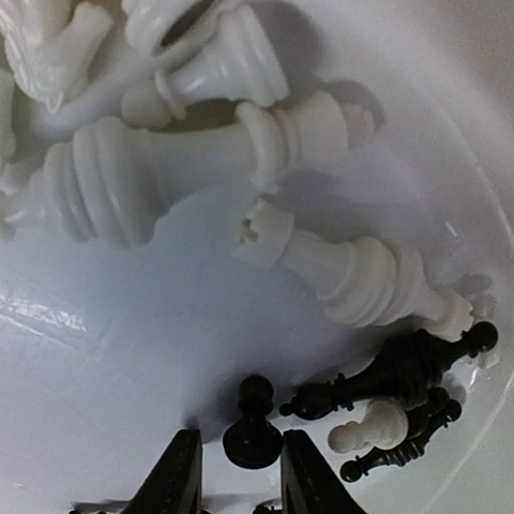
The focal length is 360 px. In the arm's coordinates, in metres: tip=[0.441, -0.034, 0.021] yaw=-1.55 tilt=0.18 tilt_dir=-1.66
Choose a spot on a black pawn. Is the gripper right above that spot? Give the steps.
Black pawn: pixel (253, 443)
Going straight down, the gripper lands at: (241, 449)
Error right in the picture ≈ 0.002 m
Error up in the picture ≈ 0.011 m
Picture right, in the arm's axes = (cos(yaw), sin(yaw)) = (cos(-1.55), sin(-1.55)) = (0.021, -1.000)
Picture up, in the arm's axes = (-sin(yaw), cos(yaw)) = (1.000, 0.021)
Move = error right × picture right + error up × picture up = 0.002 × (0.021, -1.000) + 0.011 × (1.000, 0.021) = (0.011, -0.002) m
Goal = tip + move = (0.441, -0.034) + (0.011, -0.002) = (0.452, -0.036) m
Length of the move = √(0.011² + (-0.002)²) = 0.011 m
Lined up (within 0.02 m)? 0.011 < 0.02, so yes
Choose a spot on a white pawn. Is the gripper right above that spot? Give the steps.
White pawn: pixel (236, 66)
Going straight down, the gripper lands at: (241, 449)
Error right in the picture ≈ -0.001 m
Error up in the picture ≈ 0.092 m
Picture right, in the arm's axes = (cos(yaw), sin(yaw)) = (cos(-1.55), sin(-1.55)) = (0.021, -1.000)
Picture up, in the arm's axes = (-sin(yaw), cos(yaw)) = (1.000, 0.021)
Move = error right × picture right + error up × picture up = -0.001 × (0.021, -1.000) + 0.092 × (1.000, 0.021) = (0.092, 0.003) m
Goal = tip + move = (0.441, -0.034) + (0.092, 0.003) = (0.533, -0.031) m
Length of the move = √(0.092² + 0.003²) = 0.092 m
Lined up (within 0.02 m)? 0.092 ≥ 0.02, so no
